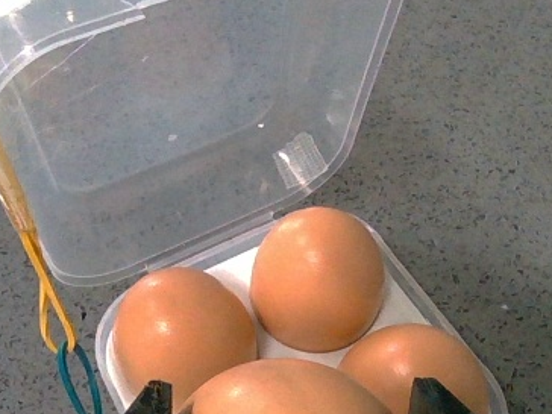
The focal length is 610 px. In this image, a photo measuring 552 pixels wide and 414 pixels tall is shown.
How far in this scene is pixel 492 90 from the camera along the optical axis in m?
0.32

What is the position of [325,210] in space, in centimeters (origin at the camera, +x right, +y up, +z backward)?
(1.5, -0.1, -18.7)

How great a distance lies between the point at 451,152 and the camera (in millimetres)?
288

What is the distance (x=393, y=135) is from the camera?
0.29 metres

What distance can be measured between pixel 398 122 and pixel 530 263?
0.303 feet

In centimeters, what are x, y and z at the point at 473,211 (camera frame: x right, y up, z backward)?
(8.4, -0.2, -26.6)

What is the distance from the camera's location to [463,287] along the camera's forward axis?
0.792 ft

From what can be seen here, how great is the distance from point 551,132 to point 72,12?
0.815ft

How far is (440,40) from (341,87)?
184mm

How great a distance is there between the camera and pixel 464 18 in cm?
35.4

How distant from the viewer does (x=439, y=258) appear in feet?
0.82

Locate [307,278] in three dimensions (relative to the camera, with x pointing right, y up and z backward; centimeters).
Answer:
(0.9, -2.1, -17.6)

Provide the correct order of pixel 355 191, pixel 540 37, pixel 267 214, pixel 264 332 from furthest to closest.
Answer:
pixel 540 37
pixel 355 191
pixel 267 214
pixel 264 332

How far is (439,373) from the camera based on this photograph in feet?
0.51

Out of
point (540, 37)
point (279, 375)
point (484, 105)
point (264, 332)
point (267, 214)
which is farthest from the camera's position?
point (540, 37)

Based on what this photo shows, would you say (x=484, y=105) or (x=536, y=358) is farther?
(x=484, y=105)

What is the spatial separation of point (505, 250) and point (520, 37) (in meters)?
0.14

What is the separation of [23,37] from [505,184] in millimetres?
223

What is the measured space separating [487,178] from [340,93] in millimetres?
124

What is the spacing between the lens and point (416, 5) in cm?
36.1

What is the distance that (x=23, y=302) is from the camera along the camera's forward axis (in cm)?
22.5

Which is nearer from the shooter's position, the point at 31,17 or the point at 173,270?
the point at 31,17

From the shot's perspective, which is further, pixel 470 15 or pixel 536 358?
pixel 470 15
